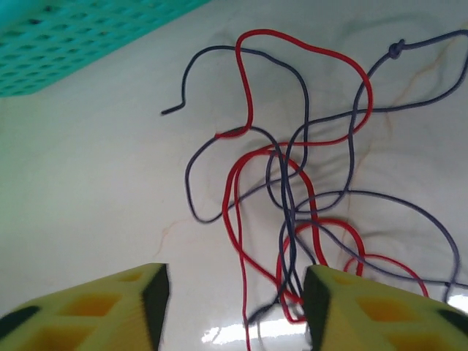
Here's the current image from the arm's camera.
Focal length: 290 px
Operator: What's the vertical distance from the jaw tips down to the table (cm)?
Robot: around 7 centimetres
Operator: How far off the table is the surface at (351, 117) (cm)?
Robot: around 0 centimetres
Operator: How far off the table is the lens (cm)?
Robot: around 15 centimetres
